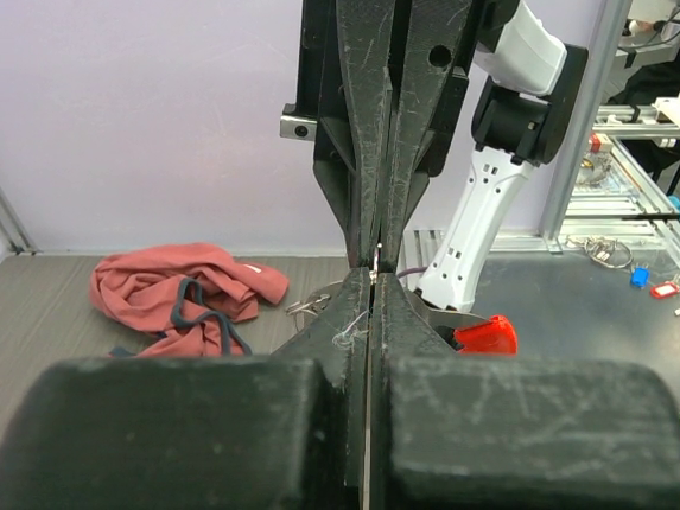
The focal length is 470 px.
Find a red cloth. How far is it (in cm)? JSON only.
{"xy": [133, 285], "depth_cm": 69.0}
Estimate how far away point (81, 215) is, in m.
0.851
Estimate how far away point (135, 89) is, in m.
0.710
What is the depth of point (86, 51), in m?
0.674
